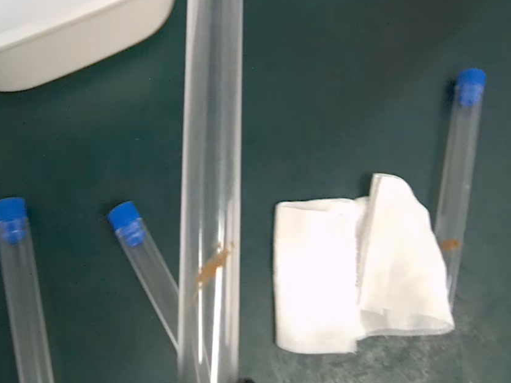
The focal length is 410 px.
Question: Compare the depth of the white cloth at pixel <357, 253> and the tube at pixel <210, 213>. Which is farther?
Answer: It would be the white cloth.

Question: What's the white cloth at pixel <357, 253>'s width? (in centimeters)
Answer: Roughly 10.0 cm.

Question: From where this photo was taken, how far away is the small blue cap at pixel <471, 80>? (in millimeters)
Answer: I'd say 267 mm.

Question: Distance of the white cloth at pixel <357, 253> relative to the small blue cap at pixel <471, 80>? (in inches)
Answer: approx 5.3 in

